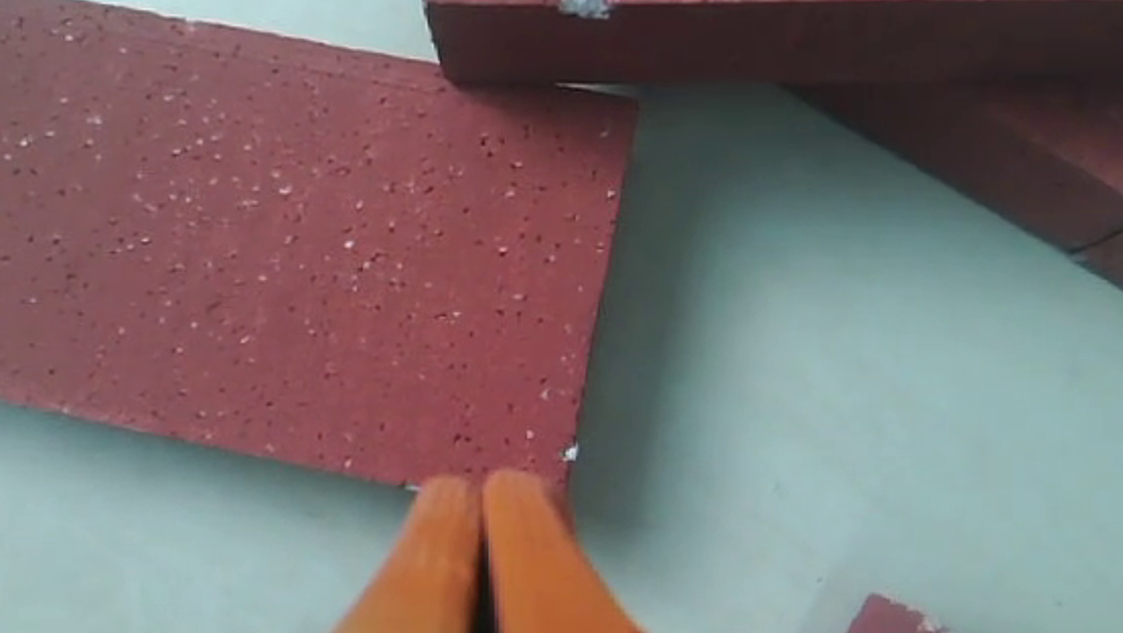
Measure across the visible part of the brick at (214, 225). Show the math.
Physical span ≈ 11.5 cm
Edge pixels: (176, 437), (249, 34)
Apparent span = √((249 − 176)² + (437 − 34)²) = 410 px
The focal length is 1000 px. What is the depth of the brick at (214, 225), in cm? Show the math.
Depth = focal length × physical span ÷ apparent span = 1000 × 11.5 ÷ 410 = 28.0 cm
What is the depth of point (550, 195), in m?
0.28
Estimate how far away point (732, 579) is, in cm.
30.1
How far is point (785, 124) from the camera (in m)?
0.32
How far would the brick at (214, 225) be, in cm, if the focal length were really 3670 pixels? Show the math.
Depth = focal length × physical span ÷ apparent span = 3670 × 11.5 ÷ 410 = 102.9 cm
